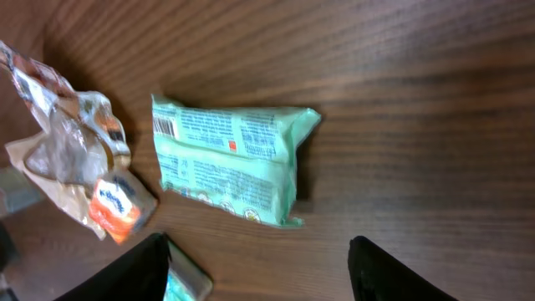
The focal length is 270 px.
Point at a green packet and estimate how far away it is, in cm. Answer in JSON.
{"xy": [226, 147], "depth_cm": 16.6}
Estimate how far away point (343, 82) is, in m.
0.143
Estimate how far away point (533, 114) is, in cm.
11.1
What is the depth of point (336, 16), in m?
0.134
